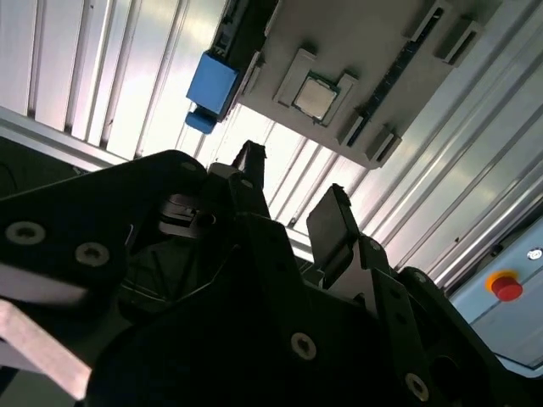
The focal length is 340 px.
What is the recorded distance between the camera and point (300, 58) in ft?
1.013

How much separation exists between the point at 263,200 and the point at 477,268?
429mm

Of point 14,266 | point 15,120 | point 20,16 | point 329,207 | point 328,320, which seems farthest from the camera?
point 15,120

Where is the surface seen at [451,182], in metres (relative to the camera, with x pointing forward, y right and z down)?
(0.385, 0.209, -0.022)

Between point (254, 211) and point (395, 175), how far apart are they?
12.62 inches

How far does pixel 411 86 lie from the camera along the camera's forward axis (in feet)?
1.062

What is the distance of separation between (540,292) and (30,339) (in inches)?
20.86

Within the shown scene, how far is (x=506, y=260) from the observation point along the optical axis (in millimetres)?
391

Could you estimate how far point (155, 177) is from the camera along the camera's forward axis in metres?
0.095

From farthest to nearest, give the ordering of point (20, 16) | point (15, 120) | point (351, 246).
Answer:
point (15, 120) → point (20, 16) → point (351, 246)

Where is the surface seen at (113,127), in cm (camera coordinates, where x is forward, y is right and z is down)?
(37.0, -17.3, -8.2)

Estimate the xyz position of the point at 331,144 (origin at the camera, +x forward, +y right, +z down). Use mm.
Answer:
(359, 65, -61)

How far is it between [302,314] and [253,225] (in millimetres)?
28

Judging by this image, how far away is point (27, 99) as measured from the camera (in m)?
0.357

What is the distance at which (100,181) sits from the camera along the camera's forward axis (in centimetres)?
8.4

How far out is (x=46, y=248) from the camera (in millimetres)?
62

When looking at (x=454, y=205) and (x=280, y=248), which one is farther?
(x=454, y=205)

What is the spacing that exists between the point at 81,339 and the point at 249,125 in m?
0.320

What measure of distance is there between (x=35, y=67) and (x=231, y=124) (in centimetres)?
20.7

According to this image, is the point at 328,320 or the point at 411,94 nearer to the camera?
the point at 328,320

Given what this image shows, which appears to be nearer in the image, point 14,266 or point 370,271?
point 14,266

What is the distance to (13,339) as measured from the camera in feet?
0.206

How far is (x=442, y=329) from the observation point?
98 mm
